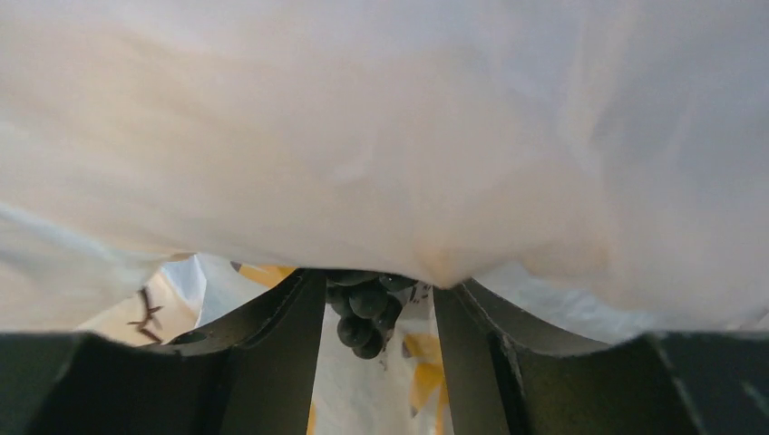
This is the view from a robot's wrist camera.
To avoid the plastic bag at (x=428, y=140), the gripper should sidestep left.
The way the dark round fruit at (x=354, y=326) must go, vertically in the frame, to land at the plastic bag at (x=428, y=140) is up.
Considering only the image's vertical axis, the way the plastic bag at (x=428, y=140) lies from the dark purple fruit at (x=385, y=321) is up.
